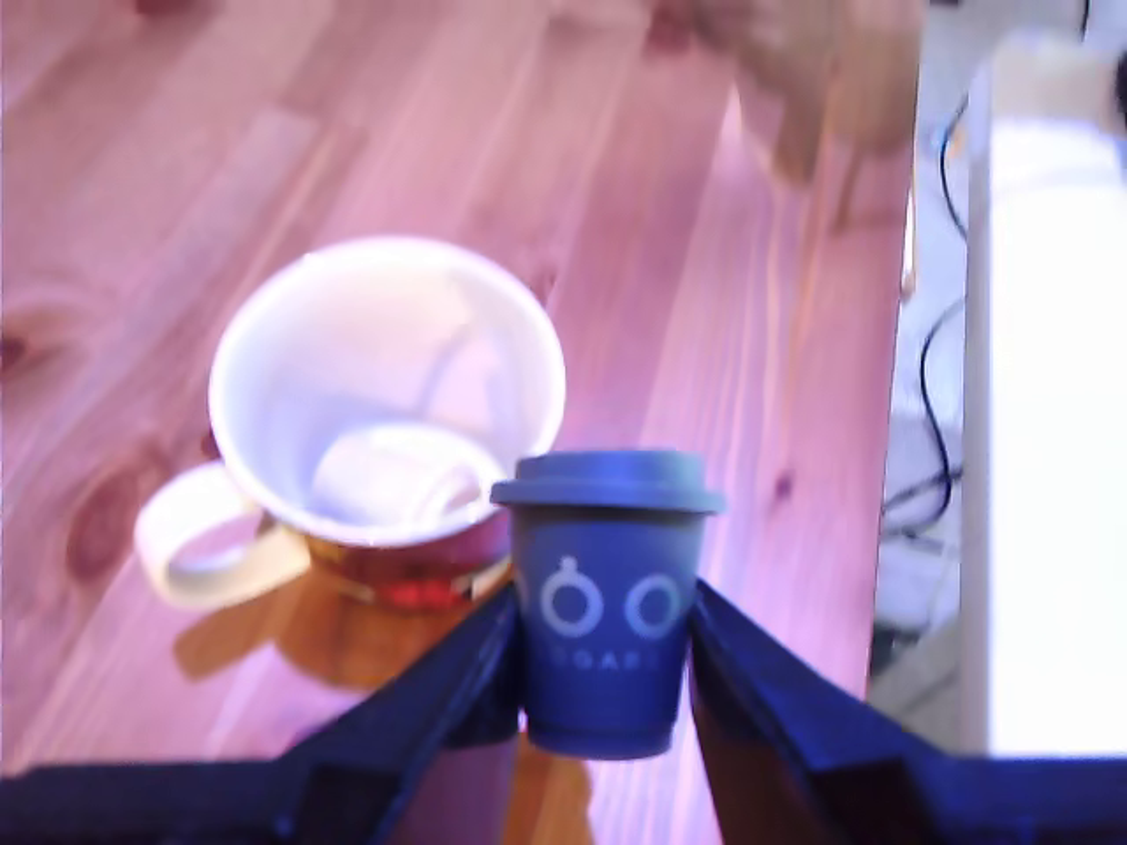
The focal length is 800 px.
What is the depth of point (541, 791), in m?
0.223
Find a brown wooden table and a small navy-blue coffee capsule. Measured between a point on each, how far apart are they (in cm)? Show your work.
Brown wooden table: pixel (351, 122), depth: about 34.4 cm
Small navy-blue coffee capsule: pixel (608, 601), depth: about 10.5 cm
Difference in the image plane: about 18.0 cm
Depth difference = 34.4 - 10.5 = 23.9 cm
Straight-line distance = sqrt(difference in the image plane^2 + depth difference^2) = sqrt(18.0^2 + 23.9^2) = 29.9 cm
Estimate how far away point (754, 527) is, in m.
0.268
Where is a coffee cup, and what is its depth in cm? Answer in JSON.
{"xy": [284, 308], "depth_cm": 19.7}
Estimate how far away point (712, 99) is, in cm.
37.2
